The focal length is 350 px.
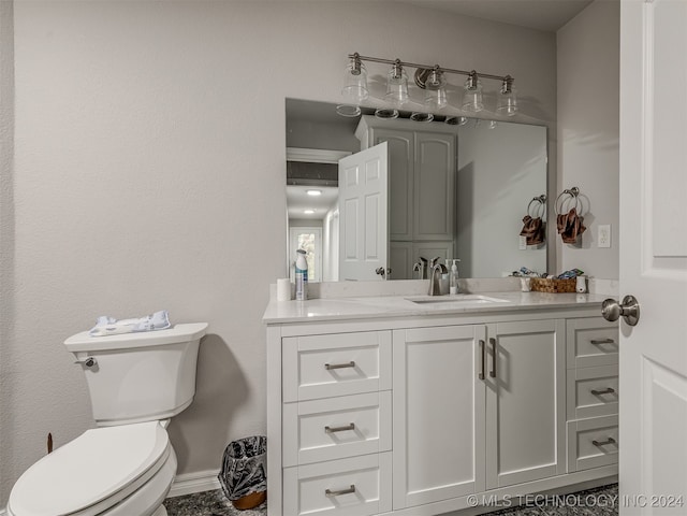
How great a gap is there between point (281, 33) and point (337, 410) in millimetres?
1771

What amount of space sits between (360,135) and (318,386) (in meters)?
1.27

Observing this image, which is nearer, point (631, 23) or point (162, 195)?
point (631, 23)

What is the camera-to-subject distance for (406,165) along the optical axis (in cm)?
195

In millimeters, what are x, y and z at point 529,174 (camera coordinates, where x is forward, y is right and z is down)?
(2168, 1138, -508)

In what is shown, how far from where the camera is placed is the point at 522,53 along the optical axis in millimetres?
2150

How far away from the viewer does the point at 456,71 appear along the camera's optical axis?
6.50 ft

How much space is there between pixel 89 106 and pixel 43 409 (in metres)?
1.33

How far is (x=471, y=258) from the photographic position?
2035 millimetres

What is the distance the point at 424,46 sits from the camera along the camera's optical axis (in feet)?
6.52

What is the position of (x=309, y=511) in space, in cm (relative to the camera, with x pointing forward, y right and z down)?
(130, -12, 93)

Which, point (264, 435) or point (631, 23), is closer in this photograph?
point (631, 23)

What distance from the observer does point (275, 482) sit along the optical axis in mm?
1270

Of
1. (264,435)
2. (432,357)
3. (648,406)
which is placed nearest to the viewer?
(648,406)

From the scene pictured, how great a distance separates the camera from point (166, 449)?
120cm

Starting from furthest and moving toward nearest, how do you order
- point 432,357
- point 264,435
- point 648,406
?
point 264,435 > point 432,357 > point 648,406

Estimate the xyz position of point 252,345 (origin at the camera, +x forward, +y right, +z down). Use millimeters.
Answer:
(1744, -446, 430)

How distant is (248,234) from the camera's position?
175 centimetres

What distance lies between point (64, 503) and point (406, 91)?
203cm

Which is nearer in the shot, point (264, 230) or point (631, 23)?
point (631, 23)

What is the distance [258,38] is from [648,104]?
1.66m

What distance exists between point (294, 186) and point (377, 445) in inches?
48.6

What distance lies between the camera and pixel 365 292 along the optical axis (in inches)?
74.2
